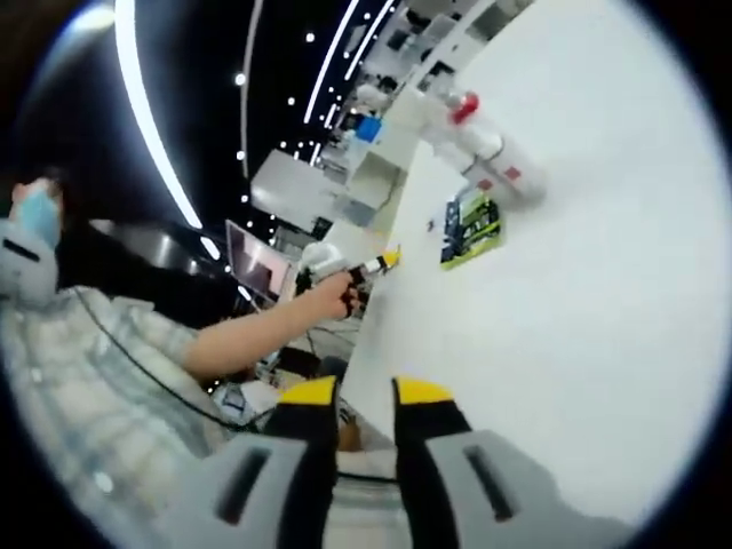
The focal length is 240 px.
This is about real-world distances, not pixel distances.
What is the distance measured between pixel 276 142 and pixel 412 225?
5.225 metres

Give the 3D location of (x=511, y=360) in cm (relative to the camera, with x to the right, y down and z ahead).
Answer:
(13.3, 8.1, 18.0)

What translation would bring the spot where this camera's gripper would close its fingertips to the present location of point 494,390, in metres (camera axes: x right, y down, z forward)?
(0.108, 0.055, 0.054)

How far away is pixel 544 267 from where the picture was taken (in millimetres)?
183

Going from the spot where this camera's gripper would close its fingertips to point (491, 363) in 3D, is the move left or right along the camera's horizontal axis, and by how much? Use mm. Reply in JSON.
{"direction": "right", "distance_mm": 111}

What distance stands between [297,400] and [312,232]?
4900mm

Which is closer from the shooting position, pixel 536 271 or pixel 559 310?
pixel 559 310

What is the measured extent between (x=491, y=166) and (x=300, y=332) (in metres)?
0.375

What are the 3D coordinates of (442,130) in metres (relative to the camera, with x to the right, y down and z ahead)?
(0.082, -0.156, 0.220)

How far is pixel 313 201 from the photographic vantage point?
4345 mm

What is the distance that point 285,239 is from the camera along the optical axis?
18.289 feet

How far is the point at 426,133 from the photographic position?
233 millimetres

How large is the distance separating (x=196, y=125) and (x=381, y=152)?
244.6 centimetres

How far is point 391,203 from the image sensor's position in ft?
11.271

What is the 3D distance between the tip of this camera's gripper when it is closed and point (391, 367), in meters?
0.260

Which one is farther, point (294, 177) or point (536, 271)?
point (294, 177)

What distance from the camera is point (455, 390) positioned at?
226 mm

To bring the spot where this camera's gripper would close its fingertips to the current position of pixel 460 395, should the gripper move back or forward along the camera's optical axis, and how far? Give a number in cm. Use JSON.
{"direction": "forward", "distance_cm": 8.9}

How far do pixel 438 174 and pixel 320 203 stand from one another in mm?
4153

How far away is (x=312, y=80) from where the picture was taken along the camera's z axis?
3856mm

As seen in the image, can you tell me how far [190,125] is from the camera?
188.6 cm

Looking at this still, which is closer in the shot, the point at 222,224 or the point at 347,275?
the point at 347,275

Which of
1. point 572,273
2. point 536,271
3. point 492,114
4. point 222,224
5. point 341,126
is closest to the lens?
point 572,273

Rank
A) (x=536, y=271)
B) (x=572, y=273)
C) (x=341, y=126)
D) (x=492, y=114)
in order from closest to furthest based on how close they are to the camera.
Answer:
(x=572, y=273) < (x=536, y=271) < (x=492, y=114) < (x=341, y=126)

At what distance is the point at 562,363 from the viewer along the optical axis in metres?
0.131

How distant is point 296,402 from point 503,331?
0.666 ft

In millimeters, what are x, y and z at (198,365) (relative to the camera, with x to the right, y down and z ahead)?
(-284, 156, 309)
